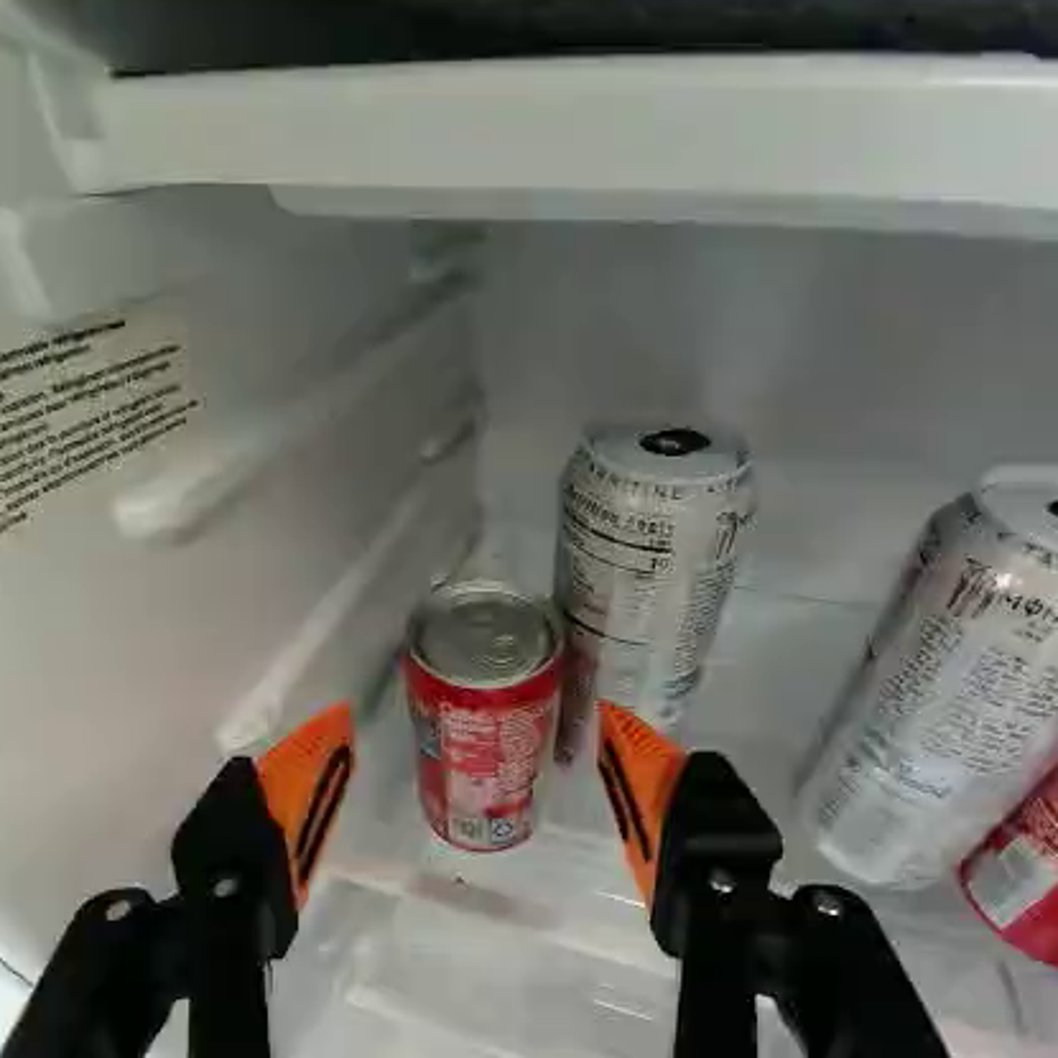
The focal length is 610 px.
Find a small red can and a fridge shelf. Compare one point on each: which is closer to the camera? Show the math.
Small red can: at (483, 712), depth ~ 20.2 cm
Fridge shelf: at (710, 149), depth ~ 8.8 cm
Depths: 8.8 < 20.2
Closer: fridge shelf
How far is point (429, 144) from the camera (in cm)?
9.7
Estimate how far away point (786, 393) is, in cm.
34.4
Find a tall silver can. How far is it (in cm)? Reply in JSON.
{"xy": [646, 574], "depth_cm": 20.1}
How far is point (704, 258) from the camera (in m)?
0.32
